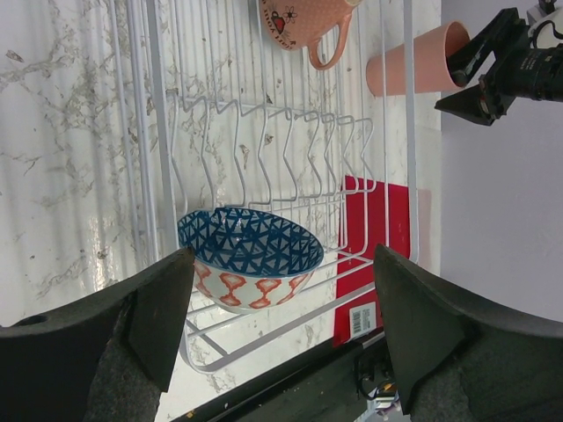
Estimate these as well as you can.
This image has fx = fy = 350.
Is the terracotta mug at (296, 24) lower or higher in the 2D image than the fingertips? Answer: The terracotta mug at (296, 24) is higher in the 2D image.
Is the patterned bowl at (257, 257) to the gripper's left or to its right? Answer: The lateral correction needed for the patterned bowl at (257, 257) is to the left.
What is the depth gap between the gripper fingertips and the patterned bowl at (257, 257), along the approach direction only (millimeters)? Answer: The axial distance from the jaws to the patterned bowl at (257, 257) is 92 mm.
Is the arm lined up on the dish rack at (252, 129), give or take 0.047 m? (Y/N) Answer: N.
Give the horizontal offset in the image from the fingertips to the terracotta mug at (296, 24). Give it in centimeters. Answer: The arm's lateral step to align the jaws with the terracotta mug at (296, 24) is 1.1 cm right.
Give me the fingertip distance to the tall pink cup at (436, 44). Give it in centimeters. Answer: The tall pink cup at (436, 44) sits 42.0 cm from the gripper's fingertips.
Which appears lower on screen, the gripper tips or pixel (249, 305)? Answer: Pixel (249, 305) is lower in the image.
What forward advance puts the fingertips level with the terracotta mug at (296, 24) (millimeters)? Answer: The along-axis distance from the fingertips to the terracotta mug at (296, 24) works out to 267 mm.
